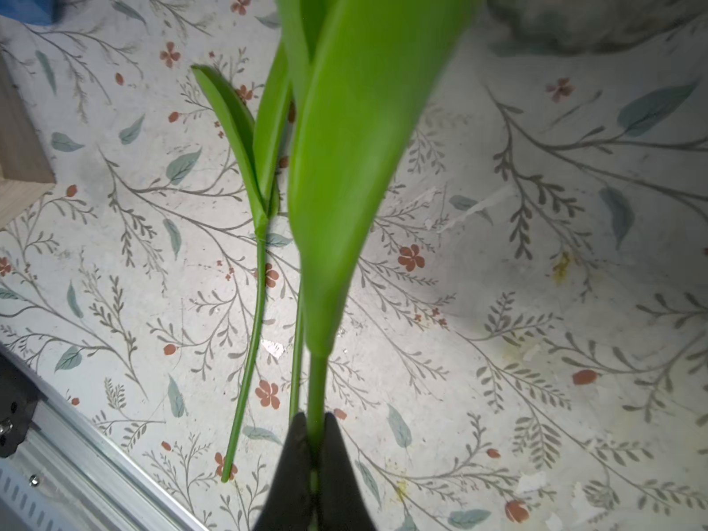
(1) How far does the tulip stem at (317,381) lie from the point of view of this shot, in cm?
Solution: ~7.0 centimetres.
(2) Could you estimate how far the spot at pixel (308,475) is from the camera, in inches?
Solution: ~2.7 inches.
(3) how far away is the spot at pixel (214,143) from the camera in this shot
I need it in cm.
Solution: ~17.8 centimetres.
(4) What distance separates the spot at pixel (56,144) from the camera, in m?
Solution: ~0.193 metres.
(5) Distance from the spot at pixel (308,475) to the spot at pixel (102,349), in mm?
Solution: ~228 millimetres.
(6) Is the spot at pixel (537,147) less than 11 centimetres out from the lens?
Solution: Nope.
